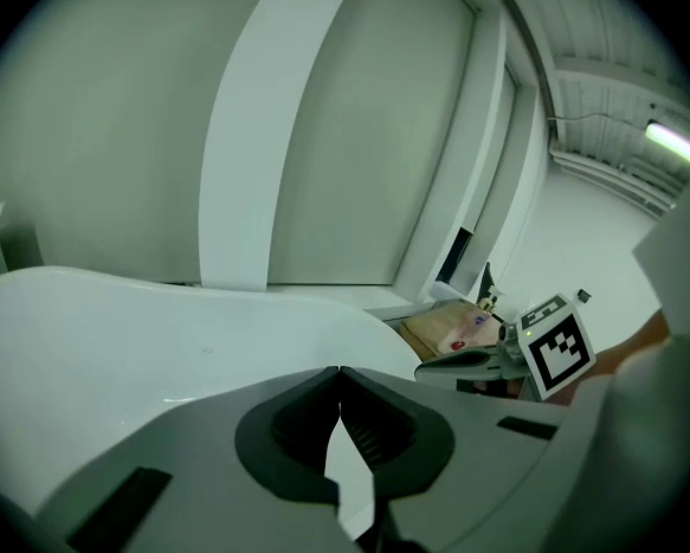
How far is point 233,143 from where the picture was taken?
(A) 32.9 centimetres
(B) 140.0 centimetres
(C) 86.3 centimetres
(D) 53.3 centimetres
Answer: A
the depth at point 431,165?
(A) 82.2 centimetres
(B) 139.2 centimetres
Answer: A
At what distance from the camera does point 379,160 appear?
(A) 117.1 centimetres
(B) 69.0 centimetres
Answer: B
